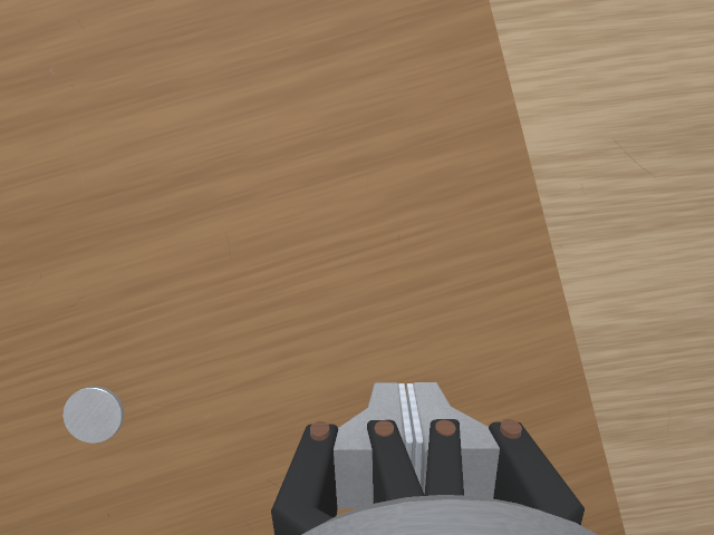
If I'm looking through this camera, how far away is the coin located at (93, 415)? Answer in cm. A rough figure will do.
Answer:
Maybe 14 cm.
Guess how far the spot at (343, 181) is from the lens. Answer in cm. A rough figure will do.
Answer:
Close to 14 cm.
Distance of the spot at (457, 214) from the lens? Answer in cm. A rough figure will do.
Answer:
Approximately 14 cm.
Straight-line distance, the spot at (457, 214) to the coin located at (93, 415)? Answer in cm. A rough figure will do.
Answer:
It's about 15 cm.
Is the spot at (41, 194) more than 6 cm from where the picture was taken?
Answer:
yep
